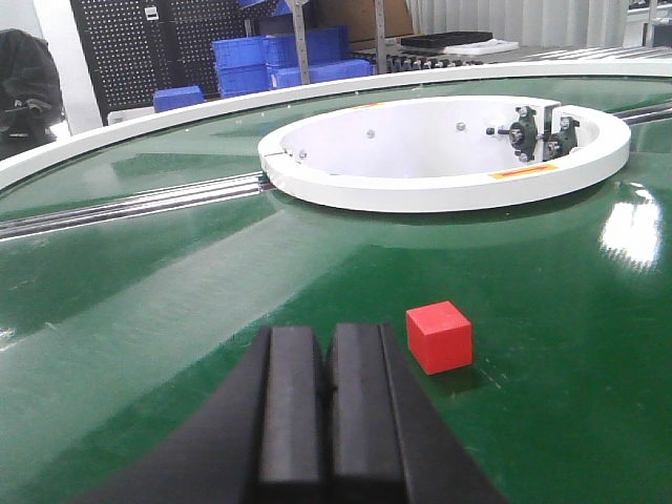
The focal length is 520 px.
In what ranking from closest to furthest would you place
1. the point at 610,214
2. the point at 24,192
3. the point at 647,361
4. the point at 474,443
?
1. the point at 474,443
2. the point at 647,361
3. the point at 610,214
4. the point at 24,192

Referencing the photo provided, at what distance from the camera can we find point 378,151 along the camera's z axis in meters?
1.20

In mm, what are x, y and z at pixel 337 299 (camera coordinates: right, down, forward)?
(12, 65, 478)

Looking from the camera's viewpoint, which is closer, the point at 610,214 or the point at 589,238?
the point at 589,238

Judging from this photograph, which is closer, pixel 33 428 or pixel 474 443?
pixel 474 443

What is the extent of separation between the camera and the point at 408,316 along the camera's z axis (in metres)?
0.38

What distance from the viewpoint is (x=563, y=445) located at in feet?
0.99

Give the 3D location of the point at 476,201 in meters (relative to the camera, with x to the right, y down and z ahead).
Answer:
(0.180, -0.034, 0.616)

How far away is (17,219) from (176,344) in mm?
531

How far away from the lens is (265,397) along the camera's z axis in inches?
3.66

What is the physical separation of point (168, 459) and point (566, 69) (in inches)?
64.62

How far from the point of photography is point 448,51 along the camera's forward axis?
2.74m

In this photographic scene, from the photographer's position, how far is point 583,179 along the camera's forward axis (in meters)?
0.64

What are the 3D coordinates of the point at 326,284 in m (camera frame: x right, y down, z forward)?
(0.002, 0.053, 0.507)

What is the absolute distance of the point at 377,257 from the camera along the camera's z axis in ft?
1.80

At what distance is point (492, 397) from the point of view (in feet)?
1.12

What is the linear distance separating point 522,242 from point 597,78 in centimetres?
108.8

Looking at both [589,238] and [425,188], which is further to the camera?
[425,188]

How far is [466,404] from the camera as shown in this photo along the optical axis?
0.34 m

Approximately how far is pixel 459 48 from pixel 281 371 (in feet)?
9.37

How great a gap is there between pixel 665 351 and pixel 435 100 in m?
0.89

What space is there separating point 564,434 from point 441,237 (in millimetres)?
292

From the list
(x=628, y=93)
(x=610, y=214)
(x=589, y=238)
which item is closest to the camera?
(x=589, y=238)
